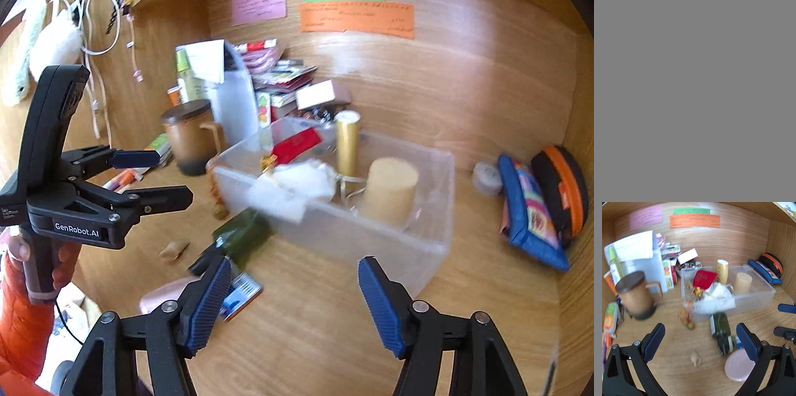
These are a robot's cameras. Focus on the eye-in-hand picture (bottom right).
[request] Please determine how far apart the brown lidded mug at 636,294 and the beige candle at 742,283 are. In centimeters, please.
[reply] ~28.6 cm
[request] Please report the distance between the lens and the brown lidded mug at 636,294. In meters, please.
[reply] Approximately 0.171 m.
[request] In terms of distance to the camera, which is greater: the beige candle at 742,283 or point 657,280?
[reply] Point 657,280 is deeper.
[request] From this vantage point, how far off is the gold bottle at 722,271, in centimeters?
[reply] Maybe 25.5 cm.
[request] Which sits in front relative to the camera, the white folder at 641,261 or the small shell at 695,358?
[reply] The small shell sits closer.
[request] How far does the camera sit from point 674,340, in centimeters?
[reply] Depth: 19.1 cm.
